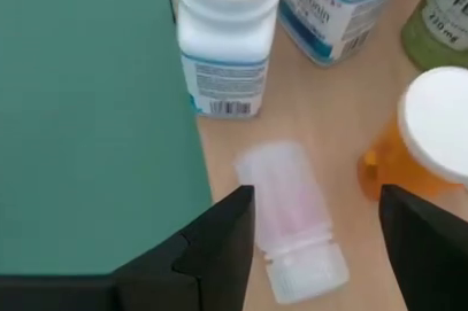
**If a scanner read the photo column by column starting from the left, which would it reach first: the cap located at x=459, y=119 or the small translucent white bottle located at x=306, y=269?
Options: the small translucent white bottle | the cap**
the small translucent white bottle

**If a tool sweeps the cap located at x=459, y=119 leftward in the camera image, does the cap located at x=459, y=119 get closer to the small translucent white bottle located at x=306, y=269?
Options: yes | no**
yes

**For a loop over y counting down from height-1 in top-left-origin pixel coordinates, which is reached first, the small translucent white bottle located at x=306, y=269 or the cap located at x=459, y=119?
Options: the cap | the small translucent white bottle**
the small translucent white bottle

